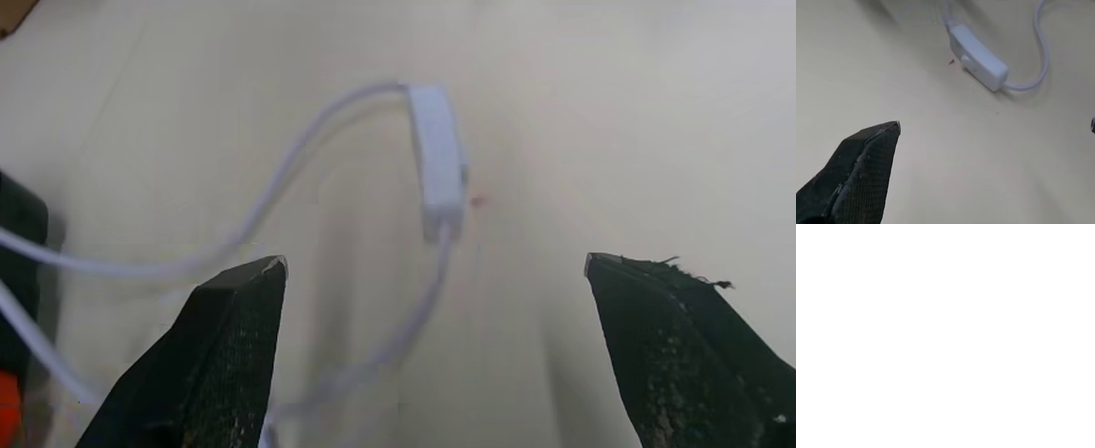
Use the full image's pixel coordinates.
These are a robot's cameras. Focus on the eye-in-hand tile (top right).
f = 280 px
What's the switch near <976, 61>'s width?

Approximately 2.5 cm.

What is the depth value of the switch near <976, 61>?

The camera is 22.7 cm from the switch near <976, 61>.

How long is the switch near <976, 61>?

I'd guess 6.6 cm.

